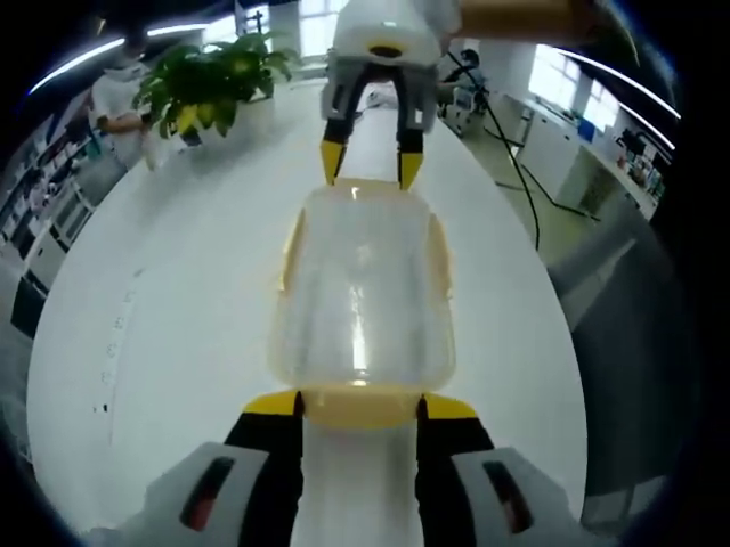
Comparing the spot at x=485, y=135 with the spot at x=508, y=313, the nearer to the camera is the spot at x=508, y=313.
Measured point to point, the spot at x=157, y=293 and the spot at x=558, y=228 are 2.66 m apart.
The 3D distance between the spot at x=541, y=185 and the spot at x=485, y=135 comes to 1.33 m.
